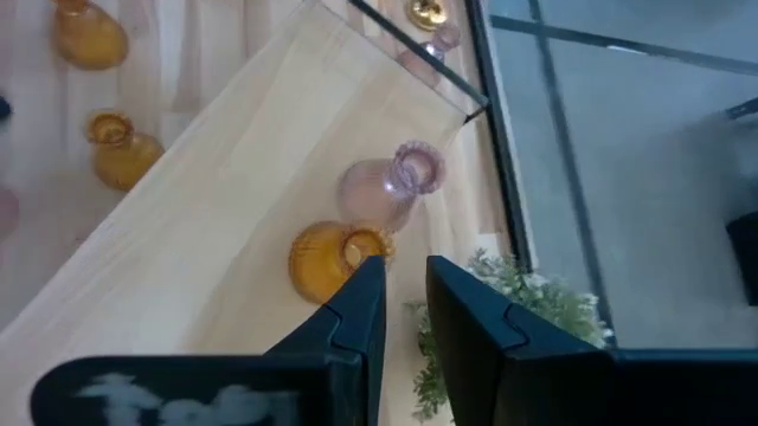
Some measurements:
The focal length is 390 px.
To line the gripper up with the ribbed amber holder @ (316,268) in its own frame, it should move 5.7 cm to the left and 8.4 cm down.
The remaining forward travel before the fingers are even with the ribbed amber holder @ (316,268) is 16.1 cm.
